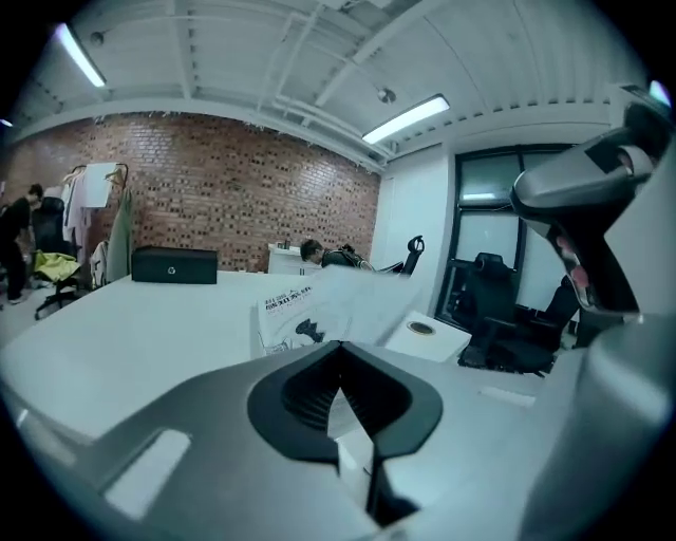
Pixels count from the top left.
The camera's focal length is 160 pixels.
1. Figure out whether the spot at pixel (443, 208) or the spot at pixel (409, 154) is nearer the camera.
The spot at pixel (443, 208)
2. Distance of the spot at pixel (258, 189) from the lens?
1.79 m
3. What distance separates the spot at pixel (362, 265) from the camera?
1.42 m
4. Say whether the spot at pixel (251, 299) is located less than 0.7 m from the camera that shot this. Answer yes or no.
Yes
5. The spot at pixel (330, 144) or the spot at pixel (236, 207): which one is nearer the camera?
The spot at pixel (236, 207)
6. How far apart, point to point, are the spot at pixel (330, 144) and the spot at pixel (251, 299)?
2.57 m
